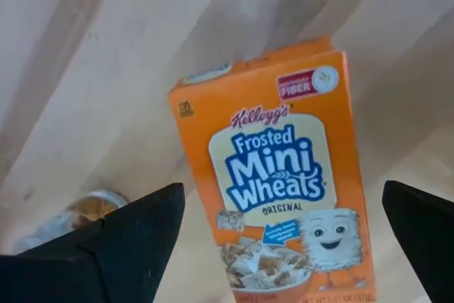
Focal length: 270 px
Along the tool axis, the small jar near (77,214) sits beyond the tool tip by 1.6 in.
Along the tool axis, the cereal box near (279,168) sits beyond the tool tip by 0.4 in.
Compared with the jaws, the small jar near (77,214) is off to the left.
